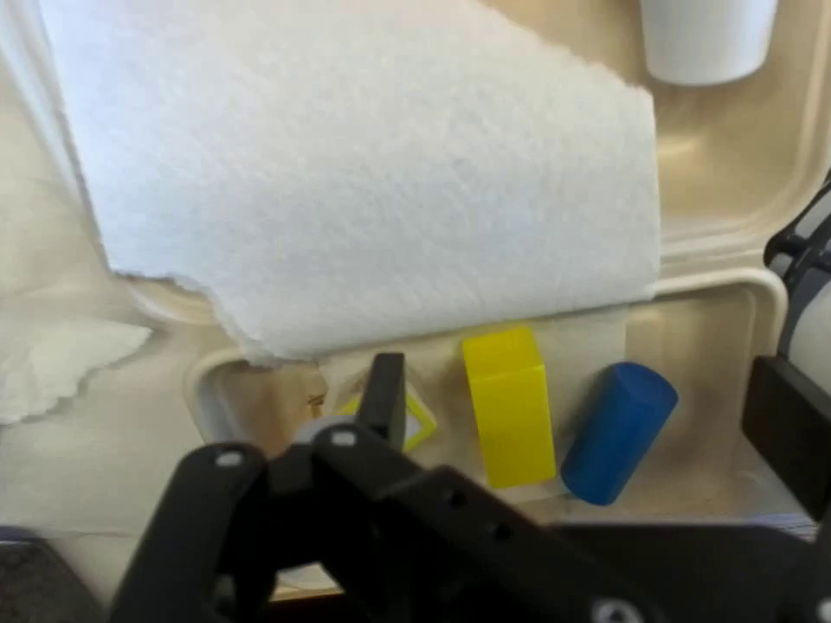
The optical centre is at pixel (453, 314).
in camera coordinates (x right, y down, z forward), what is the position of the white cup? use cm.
[7.4, -8.2, 18.9]

